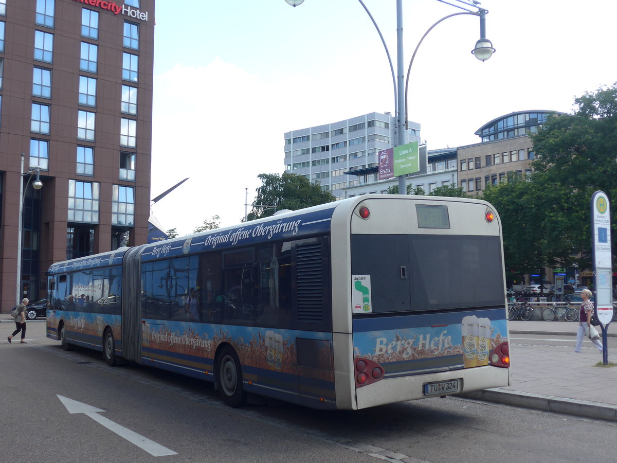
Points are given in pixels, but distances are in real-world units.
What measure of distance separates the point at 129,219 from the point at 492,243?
148ft

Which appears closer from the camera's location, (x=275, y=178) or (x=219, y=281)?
(x=219, y=281)

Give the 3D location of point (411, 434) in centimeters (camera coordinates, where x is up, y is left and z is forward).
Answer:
(-234, -118, 717)

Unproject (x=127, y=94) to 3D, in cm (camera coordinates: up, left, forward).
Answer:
(1106, 1462, 5016)

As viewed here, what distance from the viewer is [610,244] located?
11664 millimetres

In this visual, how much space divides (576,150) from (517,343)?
26.8m

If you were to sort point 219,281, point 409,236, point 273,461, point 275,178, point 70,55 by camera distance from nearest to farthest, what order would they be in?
point 273,461 < point 409,236 < point 219,281 < point 70,55 < point 275,178

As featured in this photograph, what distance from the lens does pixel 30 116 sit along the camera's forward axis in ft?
148

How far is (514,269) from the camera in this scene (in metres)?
56.1

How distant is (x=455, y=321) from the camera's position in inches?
294

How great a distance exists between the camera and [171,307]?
11117 millimetres

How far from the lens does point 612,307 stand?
38.8ft

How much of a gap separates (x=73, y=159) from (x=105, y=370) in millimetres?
36884

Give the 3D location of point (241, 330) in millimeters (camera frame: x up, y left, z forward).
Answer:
(-1385, 936, 8742)

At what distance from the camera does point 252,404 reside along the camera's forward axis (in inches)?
364

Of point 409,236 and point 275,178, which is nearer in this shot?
point 409,236

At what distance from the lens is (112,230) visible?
165ft

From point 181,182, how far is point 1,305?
1567cm

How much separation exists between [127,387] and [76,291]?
269 inches

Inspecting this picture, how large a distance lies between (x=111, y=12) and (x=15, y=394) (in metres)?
45.7

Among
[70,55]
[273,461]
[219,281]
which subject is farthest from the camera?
[70,55]

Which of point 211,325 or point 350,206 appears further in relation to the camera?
point 211,325

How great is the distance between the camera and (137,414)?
8516 millimetres
